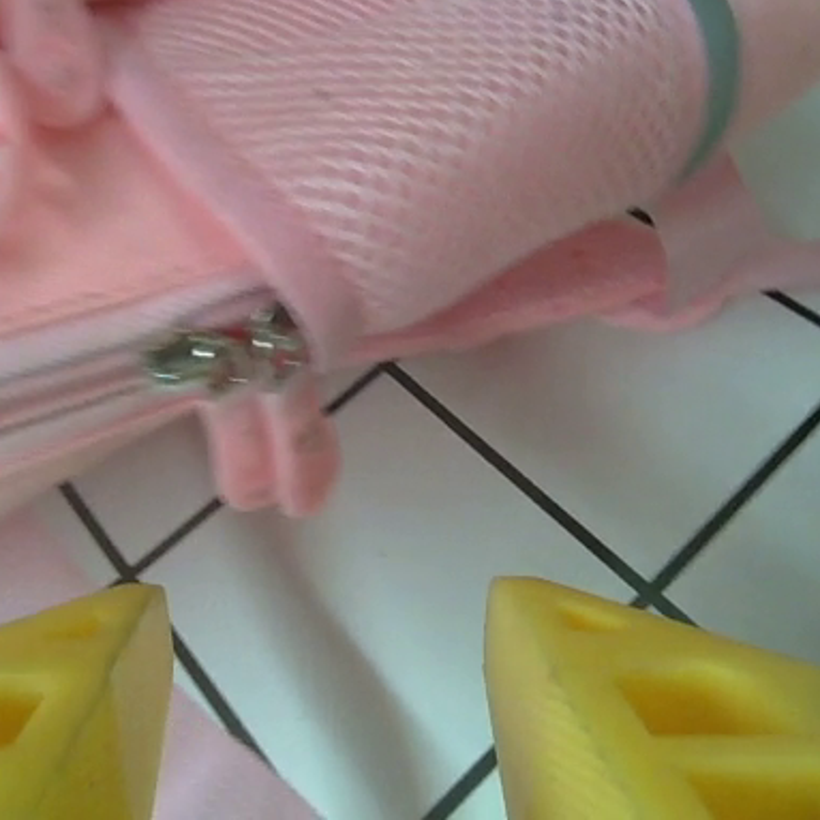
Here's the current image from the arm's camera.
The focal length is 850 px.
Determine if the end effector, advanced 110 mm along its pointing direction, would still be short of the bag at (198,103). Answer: Nope.
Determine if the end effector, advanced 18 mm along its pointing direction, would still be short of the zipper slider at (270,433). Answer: Yep.
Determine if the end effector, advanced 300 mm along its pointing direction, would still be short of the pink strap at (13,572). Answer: Nope.
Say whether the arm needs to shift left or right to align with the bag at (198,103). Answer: left
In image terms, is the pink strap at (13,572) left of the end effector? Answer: Yep.
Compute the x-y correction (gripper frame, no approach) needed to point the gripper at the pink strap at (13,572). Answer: Left by 89 mm, then down by 105 mm.
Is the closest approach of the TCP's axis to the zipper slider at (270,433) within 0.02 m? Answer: Yep.
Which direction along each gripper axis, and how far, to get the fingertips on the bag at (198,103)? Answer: Left by 20 mm, then up by 43 mm, then forward by 66 mm.
